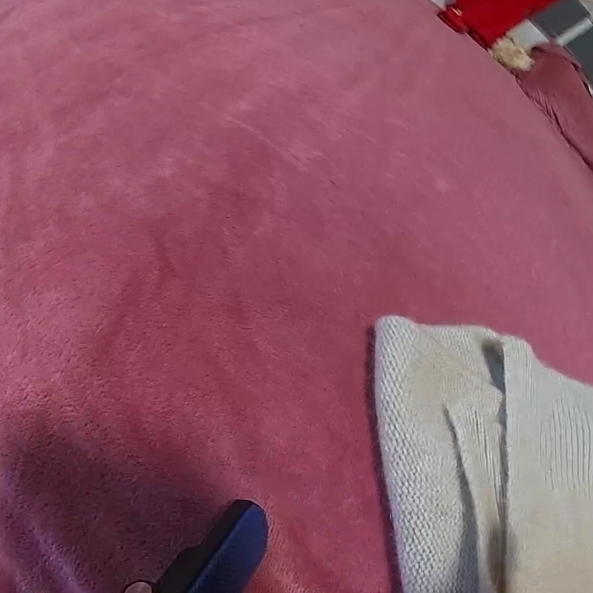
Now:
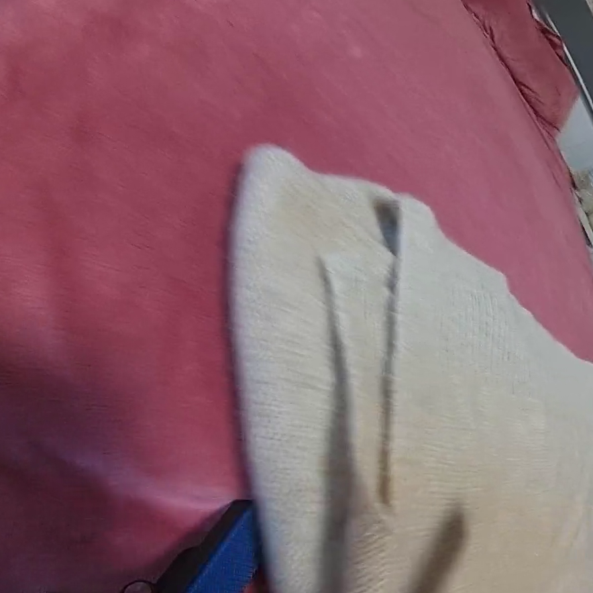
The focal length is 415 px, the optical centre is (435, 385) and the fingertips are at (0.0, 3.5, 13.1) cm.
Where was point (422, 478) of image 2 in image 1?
[531, 580]
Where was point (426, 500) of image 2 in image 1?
out of view
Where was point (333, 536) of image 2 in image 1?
out of view
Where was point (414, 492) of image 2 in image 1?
[525, 590]
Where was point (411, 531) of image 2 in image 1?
out of view
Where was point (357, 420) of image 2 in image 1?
[482, 539]
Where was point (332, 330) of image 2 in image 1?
[459, 468]
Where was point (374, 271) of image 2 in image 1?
[488, 410]
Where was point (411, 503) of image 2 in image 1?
out of view
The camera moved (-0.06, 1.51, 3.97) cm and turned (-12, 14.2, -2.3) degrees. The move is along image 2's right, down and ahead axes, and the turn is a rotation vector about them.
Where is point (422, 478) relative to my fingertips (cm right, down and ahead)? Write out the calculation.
Same point in image 1: (531, 580)
Lens distortion: too large to triangulate
Estimated depth ≈ 14.9 cm
Right of the camera = (x − centre x) × depth ÷ focal length = (422 − 435) × 14.9 ÷ 415 = -0.5 cm
Down from the camera = (y − centre y) × depth ÷ focal length = (478 − 385) × 14.9 ÷ 415 = 3.3 cm
From the fingertips = (right, down, depth) − fingertips = (-0.5, 3.3, 14.9) − (0.0, 3.5, 13.1) = (-0.5, -0.2, 1.8) cm
Between the fingers? no
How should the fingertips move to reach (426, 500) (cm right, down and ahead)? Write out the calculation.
Same point in image 1: out of view, so can't triangulate
Estimated depth ≈ 14.8 cm
Right of the camera = (x − centre x) × depth ÷ focal length = (426 − 435) × 14.8 ÷ 415 = -0.3 cm
Down from the camera = (y − centre y) × depth ÷ focal length = (500 − 385) × 14.8 ÷ 415 = 4.1 cm
From the fingertips = (right, down, depth) − fingertips = (-0.3, 4.1, 14.8) − (0.0, 3.5, 13.1) = (-0.3, 0.6, 1.7) cm
Between the fingers? maybe
